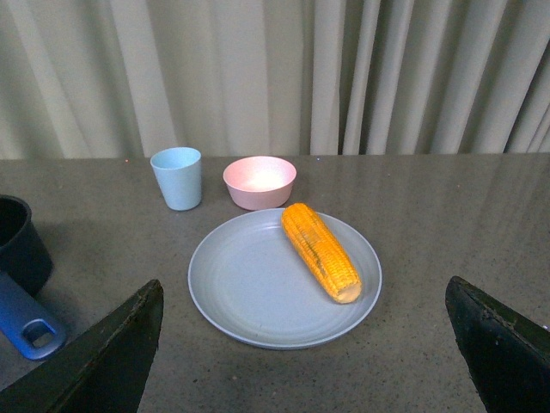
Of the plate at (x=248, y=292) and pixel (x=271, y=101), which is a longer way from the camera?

pixel (x=271, y=101)

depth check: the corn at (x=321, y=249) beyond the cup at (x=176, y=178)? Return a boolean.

false

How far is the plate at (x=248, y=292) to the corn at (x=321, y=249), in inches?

3.9in

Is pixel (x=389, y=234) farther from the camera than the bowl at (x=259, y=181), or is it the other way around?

the bowl at (x=259, y=181)

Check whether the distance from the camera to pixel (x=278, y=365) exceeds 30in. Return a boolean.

false

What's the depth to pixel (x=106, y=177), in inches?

25.7in

